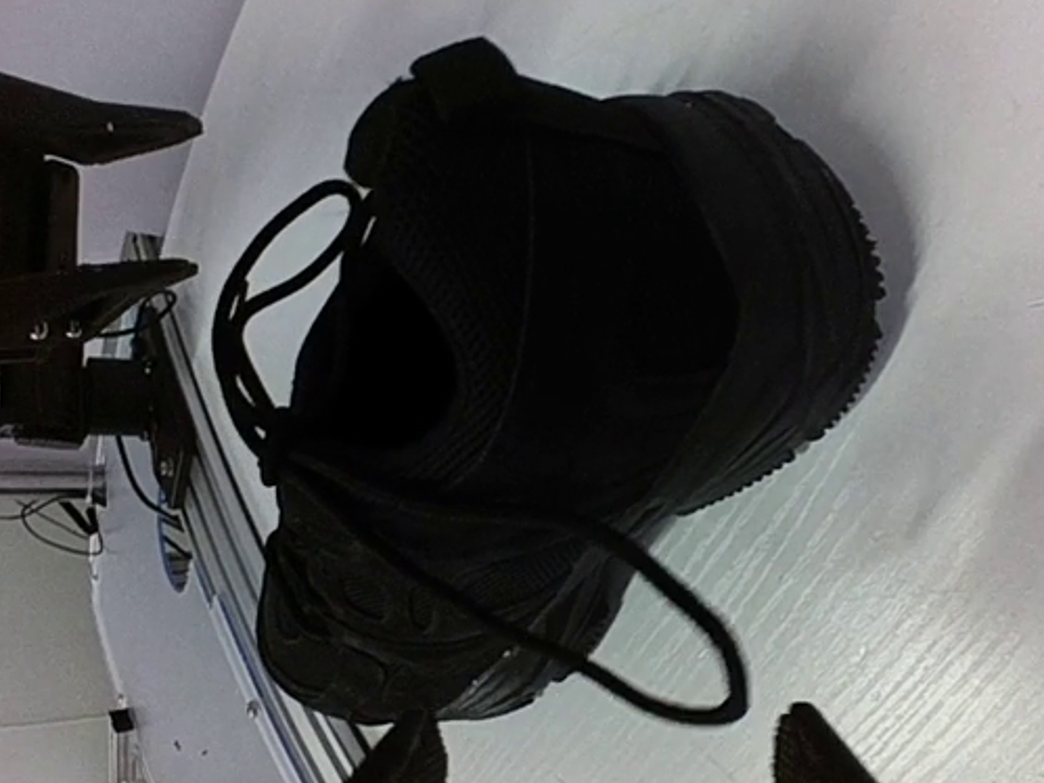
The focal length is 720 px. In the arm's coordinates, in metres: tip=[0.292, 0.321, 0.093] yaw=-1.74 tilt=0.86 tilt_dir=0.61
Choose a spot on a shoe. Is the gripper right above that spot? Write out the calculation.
Shoe: pixel (599, 310)
Going straight down, the gripper lands at: (861, 609)
Error right in the picture ≈ -0.014 m
Error up in the picture ≈ 0.064 m
Picture right, in the arm's axes = (cos(yaw), sin(yaw)) = (cos(-1.74), sin(-1.74)) = (-0.168, -0.986)
Picture up, in the arm's axes = (-sin(yaw), cos(yaw)) = (0.986, -0.168)
Move = error right × picture right + error up × picture up = -0.014 × (-0.168, -0.986) + 0.064 × (0.986, -0.168) = (0.065, 0.003) m
Target = tip + move = (0.292, 0.321) + (0.065, 0.003) = (0.357, 0.324) m
Distance to move = √(0.065² + 0.003²) = 0.065 m
Lined up (within 0.02 m)? 0.065 ≥ 0.02, so no
